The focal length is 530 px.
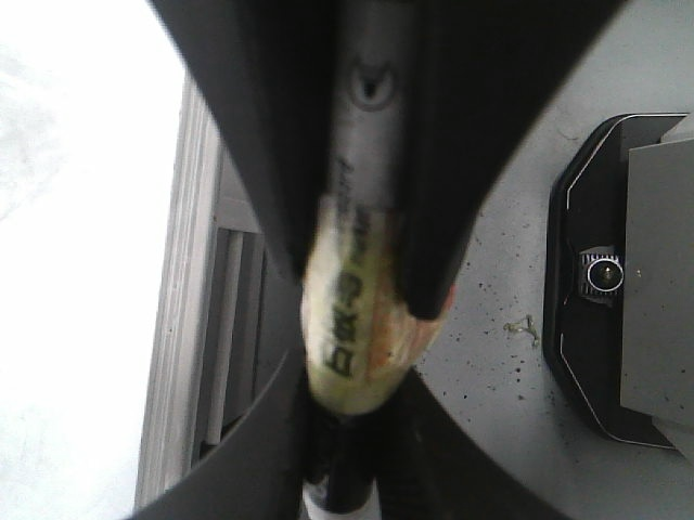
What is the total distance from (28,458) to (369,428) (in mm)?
168

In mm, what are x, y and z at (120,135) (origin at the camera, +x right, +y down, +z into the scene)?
(-92, -42, 218)

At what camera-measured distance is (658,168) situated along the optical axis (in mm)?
692

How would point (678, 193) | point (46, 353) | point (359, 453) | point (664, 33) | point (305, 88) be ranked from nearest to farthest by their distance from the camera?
point (305, 88)
point (359, 453)
point (46, 353)
point (678, 193)
point (664, 33)

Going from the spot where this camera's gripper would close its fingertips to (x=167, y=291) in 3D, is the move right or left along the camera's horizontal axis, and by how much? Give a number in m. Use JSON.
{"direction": "left", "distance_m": 0.077}

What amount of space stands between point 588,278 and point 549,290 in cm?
15.4

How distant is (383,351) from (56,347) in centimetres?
16.9

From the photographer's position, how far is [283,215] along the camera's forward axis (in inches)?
2.93

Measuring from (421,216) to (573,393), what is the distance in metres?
0.93

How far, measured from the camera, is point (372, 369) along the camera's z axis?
0.290 ft

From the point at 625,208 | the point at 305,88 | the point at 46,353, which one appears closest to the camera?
the point at 305,88

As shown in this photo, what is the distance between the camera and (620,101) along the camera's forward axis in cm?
96.3

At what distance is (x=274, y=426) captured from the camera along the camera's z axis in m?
0.08

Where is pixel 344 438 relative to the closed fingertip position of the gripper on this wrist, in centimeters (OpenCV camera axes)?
(0.0, 0.3, -1.9)

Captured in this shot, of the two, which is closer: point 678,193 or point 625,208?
point 678,193

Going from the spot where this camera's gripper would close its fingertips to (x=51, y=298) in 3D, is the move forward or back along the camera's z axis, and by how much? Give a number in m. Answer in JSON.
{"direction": "forward", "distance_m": 0.089}

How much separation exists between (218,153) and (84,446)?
0.434 ft

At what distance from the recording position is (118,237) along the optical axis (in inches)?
8.61

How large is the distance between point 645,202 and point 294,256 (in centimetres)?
76.0

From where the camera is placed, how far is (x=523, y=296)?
968mm

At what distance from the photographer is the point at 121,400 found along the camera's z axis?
0.22m

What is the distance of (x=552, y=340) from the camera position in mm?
900

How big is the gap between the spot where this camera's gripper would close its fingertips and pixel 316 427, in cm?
2.0

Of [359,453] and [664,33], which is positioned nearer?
[359,453]

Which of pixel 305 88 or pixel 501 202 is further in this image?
pixel 501 202

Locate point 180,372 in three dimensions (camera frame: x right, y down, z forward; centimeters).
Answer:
(-7.2, 5.8, 23.3)

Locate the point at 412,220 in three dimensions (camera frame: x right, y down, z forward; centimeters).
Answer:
(0.8, -0.2, 6.9)
